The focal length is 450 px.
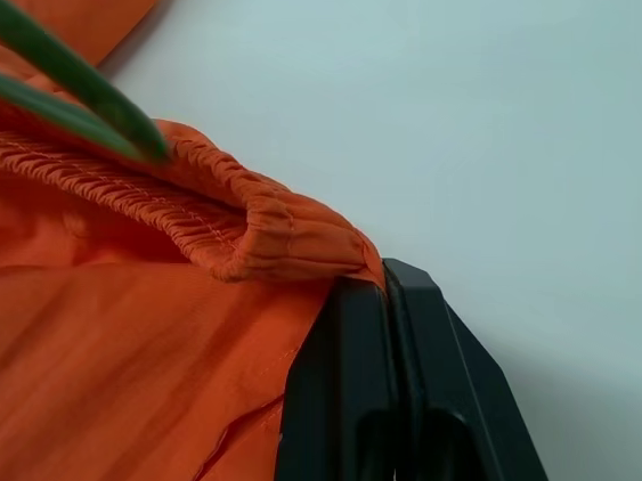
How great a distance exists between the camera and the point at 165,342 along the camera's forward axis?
0.108m

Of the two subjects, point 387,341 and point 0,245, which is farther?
point 0,245

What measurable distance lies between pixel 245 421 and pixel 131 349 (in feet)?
0.111

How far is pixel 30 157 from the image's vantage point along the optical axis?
92 mm

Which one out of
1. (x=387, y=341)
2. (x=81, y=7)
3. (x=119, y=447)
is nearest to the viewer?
(x=387, y=341)

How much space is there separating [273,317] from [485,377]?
0.167 ft

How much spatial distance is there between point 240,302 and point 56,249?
0.205 ft

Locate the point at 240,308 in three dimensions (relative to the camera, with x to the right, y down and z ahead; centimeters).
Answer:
(-1.9, 1.6, 10.6)

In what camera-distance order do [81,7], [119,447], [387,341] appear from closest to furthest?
[387,341]
[119,447]
[81,7]

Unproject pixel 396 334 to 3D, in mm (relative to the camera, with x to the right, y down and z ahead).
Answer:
(11, 14, 68)

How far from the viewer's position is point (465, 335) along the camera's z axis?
6.8cm

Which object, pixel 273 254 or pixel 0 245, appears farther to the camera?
pixel 0 245

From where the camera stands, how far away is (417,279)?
0.076 metres

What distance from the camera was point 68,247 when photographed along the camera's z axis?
0.419ft

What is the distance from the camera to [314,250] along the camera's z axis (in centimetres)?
7.5

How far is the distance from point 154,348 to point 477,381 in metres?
0.077

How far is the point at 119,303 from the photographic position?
0.377ft

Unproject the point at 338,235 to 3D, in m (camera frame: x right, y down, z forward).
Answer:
(0.003, -0.001, 0.077)

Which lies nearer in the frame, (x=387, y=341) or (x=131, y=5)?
(x=387, y=341)

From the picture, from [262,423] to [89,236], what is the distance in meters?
0.070

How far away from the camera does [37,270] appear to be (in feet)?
0.410

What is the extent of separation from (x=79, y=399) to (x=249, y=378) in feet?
0.144

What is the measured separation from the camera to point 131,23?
8.84 inches
